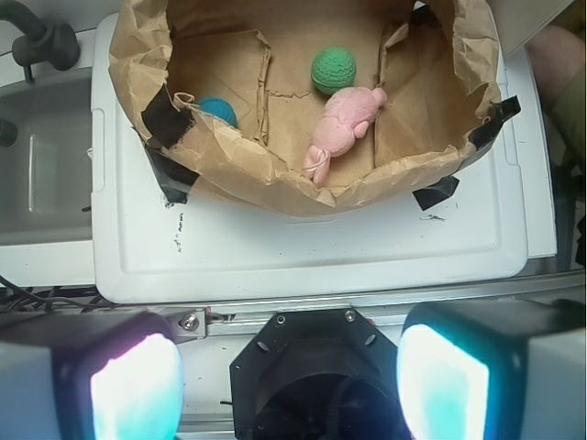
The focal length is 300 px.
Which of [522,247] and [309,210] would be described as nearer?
[309,210]

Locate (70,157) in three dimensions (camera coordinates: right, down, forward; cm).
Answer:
(-21.7, -7.0, 30.2)

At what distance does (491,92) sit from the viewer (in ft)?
0.572

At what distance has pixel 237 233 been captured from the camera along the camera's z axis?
282 mm

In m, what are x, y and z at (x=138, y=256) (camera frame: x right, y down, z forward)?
(-0.132, 0.030, 0.283)

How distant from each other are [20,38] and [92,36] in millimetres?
75

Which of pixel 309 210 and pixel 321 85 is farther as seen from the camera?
pixel 321 85

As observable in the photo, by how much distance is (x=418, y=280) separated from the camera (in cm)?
27.5

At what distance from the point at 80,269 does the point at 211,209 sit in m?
0.145

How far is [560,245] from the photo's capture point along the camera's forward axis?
278 mm

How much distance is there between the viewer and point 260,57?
28.4 cm

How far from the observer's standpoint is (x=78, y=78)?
30.2cm

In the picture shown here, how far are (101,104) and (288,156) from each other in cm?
19.5

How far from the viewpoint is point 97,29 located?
11.71 inches

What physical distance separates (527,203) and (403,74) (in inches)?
6.85

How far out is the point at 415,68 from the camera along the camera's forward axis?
0.913 feet

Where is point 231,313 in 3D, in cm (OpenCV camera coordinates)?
(-4.3, 8.1, 27.7)

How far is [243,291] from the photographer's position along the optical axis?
0.915 feet

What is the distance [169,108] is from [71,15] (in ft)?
0.822

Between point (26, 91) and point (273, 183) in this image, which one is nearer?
point (273, 183)

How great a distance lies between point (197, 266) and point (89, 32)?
0.278 metres
